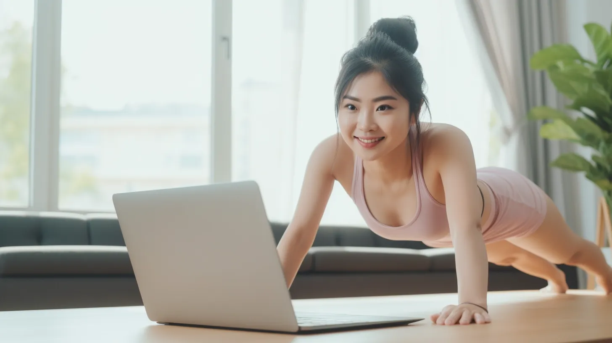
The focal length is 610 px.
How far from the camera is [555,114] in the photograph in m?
3.73

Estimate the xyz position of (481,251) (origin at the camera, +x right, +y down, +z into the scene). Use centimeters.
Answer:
(33, 15, 114)

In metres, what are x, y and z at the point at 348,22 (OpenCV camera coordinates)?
(0.31, -1.11, 4.50)

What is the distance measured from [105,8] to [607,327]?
369cm

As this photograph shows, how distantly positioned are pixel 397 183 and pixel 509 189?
1.74ft

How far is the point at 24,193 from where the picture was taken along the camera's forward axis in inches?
142

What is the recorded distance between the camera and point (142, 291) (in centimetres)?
95

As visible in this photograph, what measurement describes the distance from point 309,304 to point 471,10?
3.90m

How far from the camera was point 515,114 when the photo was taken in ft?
15.4

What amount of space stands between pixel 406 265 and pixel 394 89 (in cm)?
221

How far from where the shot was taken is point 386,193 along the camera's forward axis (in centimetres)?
149

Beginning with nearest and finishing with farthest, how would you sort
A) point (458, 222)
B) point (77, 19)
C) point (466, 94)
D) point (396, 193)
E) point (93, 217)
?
1. point (458, 222)
2. point (396, 193)
3. point (93, 217)
4. point (77, 19)
5. point (466, 94)

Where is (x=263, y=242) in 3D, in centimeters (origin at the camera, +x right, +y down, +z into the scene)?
(-5, 8, 72)

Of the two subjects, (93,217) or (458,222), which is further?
(93,217)

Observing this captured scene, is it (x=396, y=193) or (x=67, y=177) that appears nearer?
(x=396, y=193)

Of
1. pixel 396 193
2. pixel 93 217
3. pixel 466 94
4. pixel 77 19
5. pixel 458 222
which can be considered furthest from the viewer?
pixel 466 94

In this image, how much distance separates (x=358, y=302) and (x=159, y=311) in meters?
0.54

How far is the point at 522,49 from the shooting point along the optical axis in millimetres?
4910

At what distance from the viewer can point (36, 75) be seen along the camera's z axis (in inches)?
143

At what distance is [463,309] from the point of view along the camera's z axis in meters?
0.94

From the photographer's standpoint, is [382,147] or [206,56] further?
[206,56]

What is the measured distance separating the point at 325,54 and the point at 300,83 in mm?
349

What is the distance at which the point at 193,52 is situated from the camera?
4082 mm
